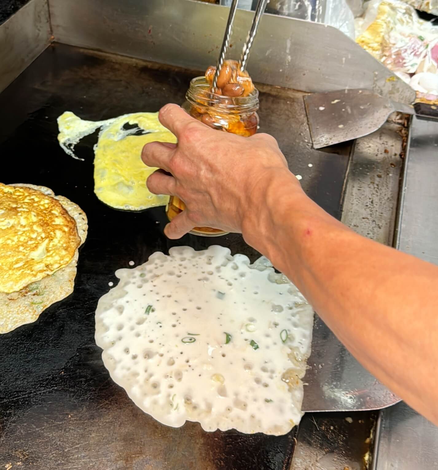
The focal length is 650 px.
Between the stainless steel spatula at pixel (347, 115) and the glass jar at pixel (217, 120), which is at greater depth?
stainless steel spatula
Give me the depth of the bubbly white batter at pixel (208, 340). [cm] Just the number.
60.4
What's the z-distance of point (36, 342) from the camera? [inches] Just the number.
23.3
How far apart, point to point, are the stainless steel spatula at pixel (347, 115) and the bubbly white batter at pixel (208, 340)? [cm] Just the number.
39.4
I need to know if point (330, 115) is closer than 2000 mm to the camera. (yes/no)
Yes.
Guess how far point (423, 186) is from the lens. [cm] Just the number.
75.8
